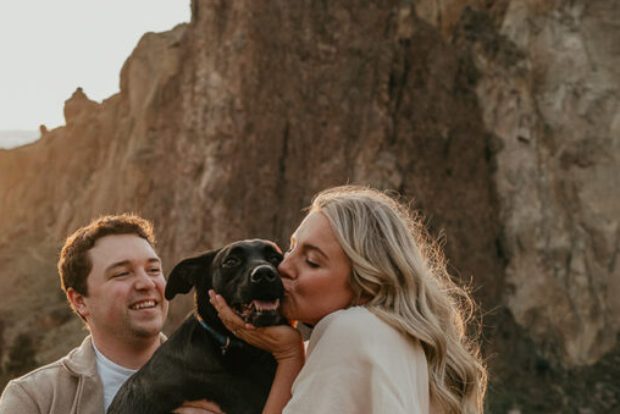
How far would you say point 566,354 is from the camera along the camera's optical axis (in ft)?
87.1

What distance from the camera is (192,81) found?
28.0m

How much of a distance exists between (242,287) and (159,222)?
2497 centimetres

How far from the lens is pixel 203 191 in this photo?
2495 centimetres

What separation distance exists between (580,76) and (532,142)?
3.37 m

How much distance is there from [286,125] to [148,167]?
8373 mm

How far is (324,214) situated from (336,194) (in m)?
0.11

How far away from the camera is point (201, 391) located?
2.62 m

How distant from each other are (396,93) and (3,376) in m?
18.8

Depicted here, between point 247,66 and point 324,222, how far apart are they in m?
23.4

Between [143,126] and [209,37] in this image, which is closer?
[209,37]

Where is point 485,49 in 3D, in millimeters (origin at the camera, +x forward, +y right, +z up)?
(29509, 5943, 5370)

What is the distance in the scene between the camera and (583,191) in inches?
1169

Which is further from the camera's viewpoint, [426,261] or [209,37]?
[209,37]

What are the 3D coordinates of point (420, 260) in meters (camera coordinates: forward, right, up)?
(2.43, 0.32, -0.16)

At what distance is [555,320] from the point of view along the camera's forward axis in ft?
88.8

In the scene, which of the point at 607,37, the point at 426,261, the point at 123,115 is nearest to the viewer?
the point at 426,261

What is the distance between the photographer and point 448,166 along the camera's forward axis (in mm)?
27282

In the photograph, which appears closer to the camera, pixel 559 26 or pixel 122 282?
pixel 122 282

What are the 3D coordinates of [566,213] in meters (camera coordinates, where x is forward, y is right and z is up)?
(29.13, 8.70, -0.27)

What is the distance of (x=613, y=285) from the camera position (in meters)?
28.9

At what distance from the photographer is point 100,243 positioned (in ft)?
9.45

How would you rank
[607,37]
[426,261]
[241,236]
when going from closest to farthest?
[426,261] → [241,236] → [607,37]
